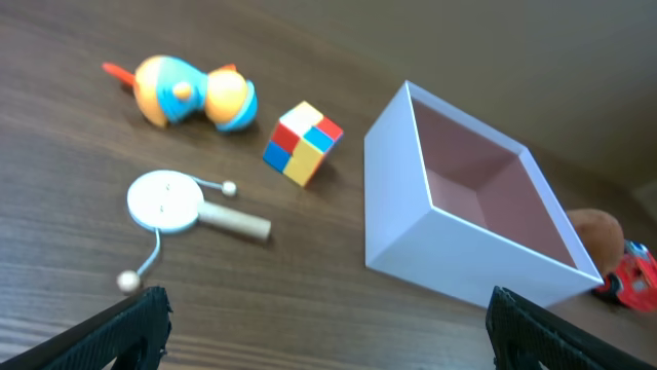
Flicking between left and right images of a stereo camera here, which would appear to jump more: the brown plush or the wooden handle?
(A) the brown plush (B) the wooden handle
B
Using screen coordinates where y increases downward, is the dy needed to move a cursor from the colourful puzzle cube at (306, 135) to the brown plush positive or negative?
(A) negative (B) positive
B
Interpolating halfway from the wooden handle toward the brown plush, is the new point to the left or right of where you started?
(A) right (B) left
A
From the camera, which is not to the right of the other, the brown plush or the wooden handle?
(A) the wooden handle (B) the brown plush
A
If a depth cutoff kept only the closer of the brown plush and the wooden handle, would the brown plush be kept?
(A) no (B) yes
A
